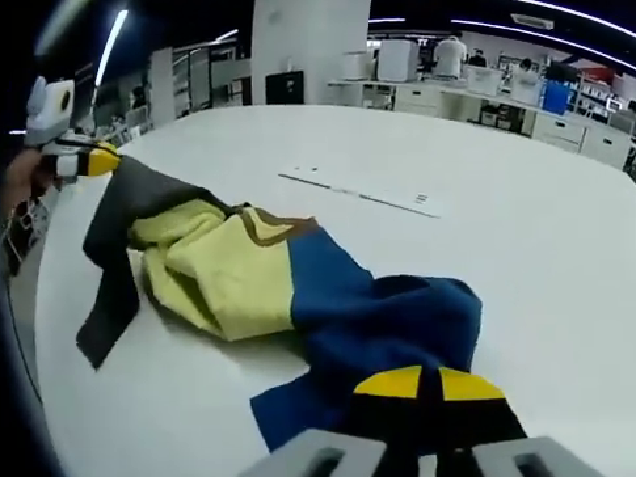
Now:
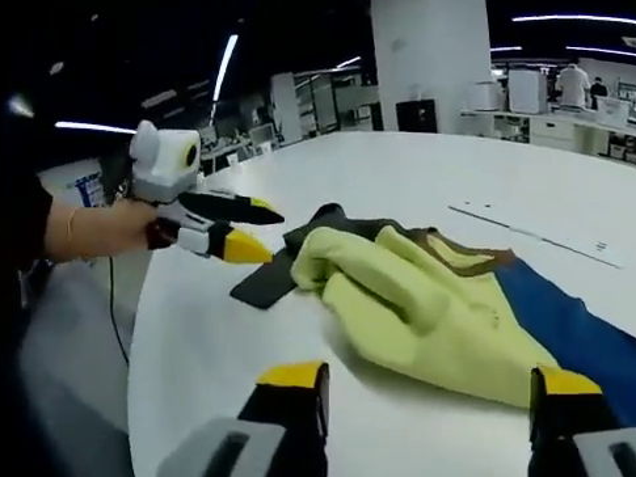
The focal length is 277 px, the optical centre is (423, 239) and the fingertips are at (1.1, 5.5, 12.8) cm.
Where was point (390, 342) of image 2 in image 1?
[182, 297]
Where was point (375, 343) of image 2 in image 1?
[172, 297]
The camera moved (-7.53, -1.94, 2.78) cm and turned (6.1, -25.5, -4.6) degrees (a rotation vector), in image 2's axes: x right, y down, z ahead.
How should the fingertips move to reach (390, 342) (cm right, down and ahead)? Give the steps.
In image 1: (182, 297)
Lens distortion: too large to triangulate
Depth ~ 19.0 cm
Right of the camera ~ -2.4 cm
Down from the camera ~ 7.5 cm
From the fingertips = (right, down, depth) - fingertips = (-2.4, 7.5, 19.0) - (1.1, 5.5, 12.8) = (-3.5, 2.0, 6.2) cm
Is that point where the fingertips would close? no
